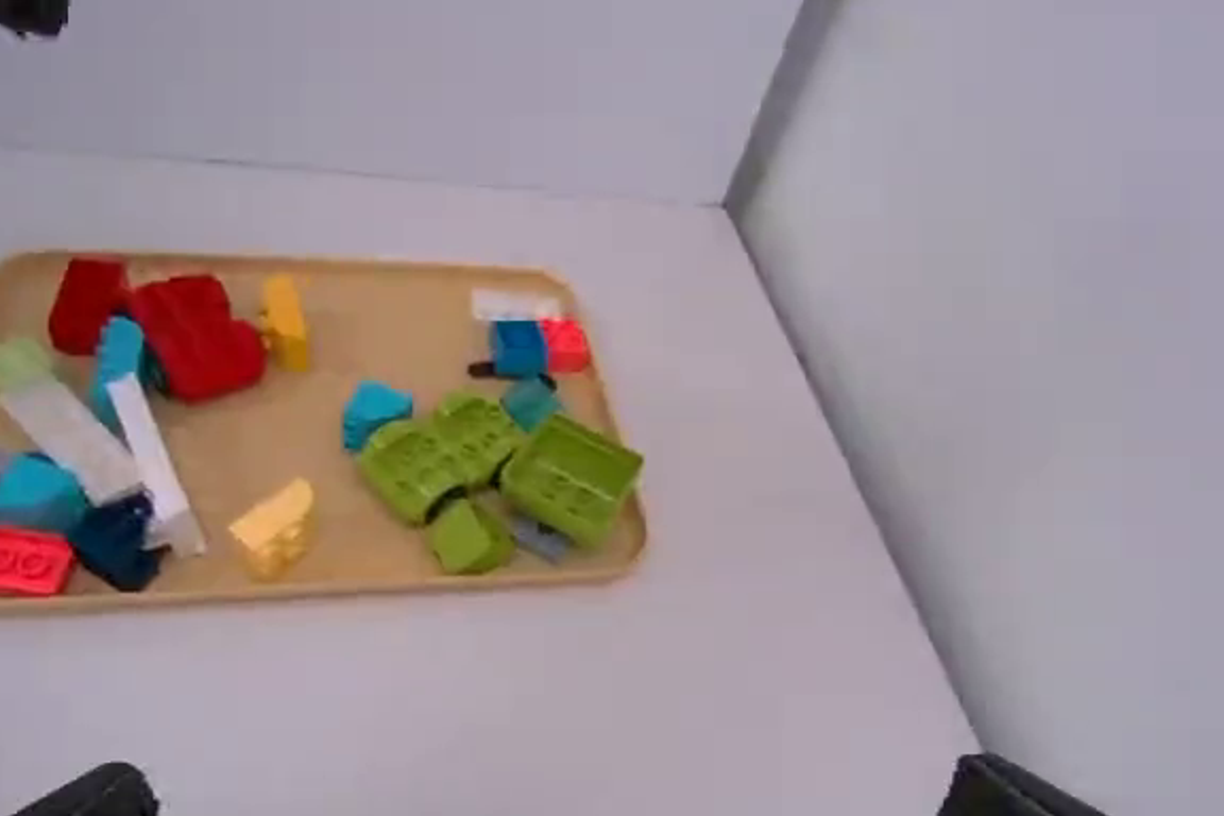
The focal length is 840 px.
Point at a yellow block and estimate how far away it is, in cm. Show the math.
Location: (281, 315)
Endpoints: (271, 277), (294, 370)
Apparent span = sqrt((294 - 271)^2 + (370 - 277)^2) = 96 px
True span: about 6.3 cm
Distance from the camera = focal length * true span / apparent span = 840 * 6.3 / 96 = 55.1 cm
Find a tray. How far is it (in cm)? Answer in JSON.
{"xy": [389, 321], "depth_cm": 56.7}
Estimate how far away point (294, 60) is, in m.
0.60
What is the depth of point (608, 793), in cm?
40.0
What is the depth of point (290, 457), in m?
0.48
